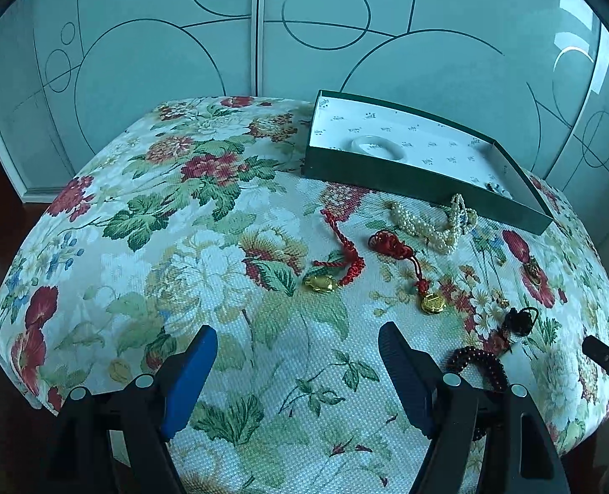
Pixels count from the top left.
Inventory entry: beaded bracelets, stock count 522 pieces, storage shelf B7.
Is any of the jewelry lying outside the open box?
Yes, several pieces are.
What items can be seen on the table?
An open box, a pale bangle, a pearl strand, red cords with gold charms, dark beads
Report the point-to-point distance between the surface at (85, 177) and the flowered tablecloth near (169, 241). Answer in millimeters.
211 millimetres
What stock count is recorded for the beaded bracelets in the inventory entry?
522 pieces
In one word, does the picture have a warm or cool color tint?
Cool
